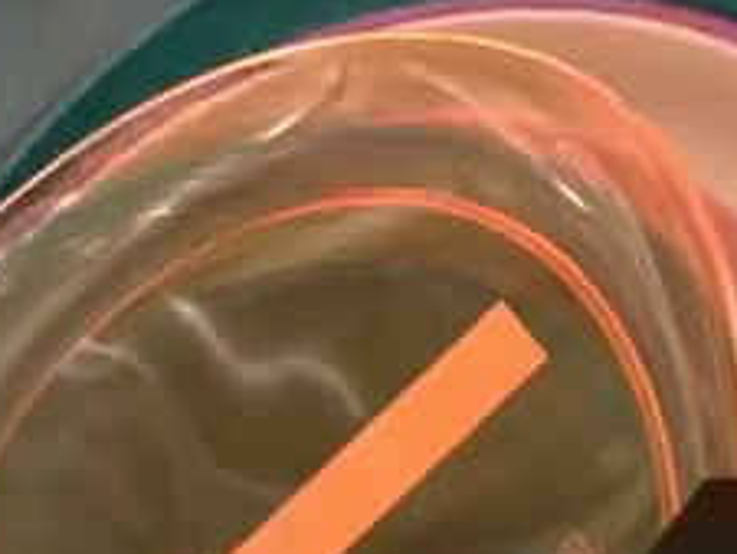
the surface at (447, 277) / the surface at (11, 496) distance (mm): 72
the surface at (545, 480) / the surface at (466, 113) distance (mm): 52
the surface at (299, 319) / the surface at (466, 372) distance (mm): 28
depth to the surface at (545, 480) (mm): 134
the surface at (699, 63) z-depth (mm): 154
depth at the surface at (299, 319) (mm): 160
